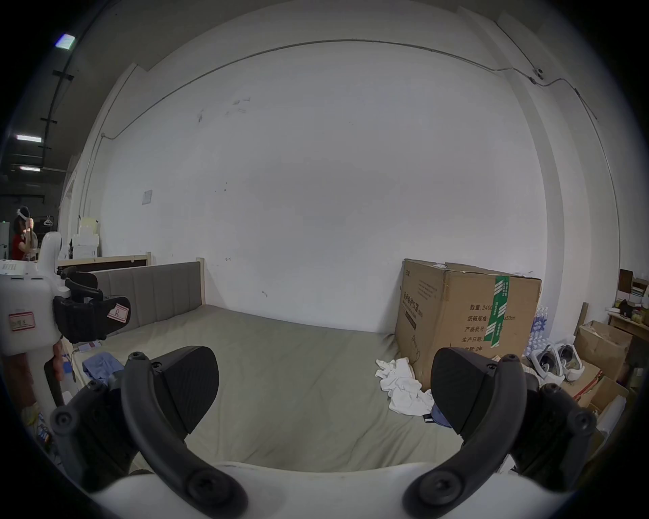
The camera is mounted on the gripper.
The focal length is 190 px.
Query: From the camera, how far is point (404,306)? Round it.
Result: 103 centimeters.
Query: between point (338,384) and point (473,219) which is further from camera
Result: Point (473,219).
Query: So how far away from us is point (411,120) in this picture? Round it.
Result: 106 centimeters.
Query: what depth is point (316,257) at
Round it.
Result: 125 centimeters.
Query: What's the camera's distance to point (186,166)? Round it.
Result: 141 centimeters.
